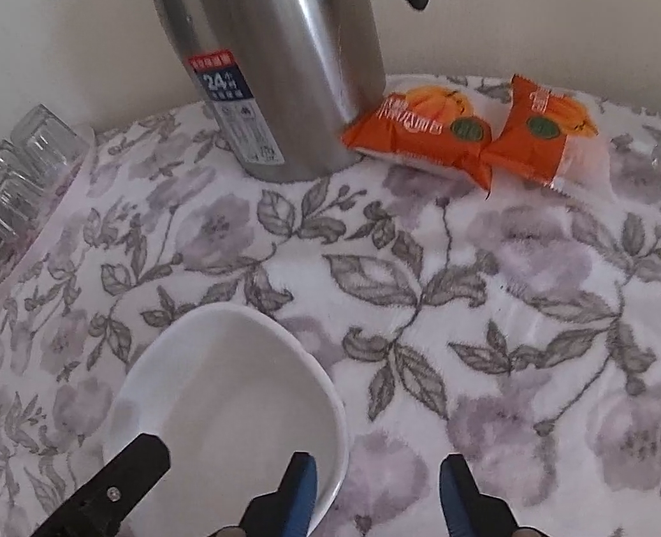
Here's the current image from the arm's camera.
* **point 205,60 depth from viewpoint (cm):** 20
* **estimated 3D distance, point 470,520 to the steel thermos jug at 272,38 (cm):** 23
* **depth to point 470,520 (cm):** 7
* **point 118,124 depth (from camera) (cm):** 46
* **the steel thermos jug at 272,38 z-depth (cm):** 19
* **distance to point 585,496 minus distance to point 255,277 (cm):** -11
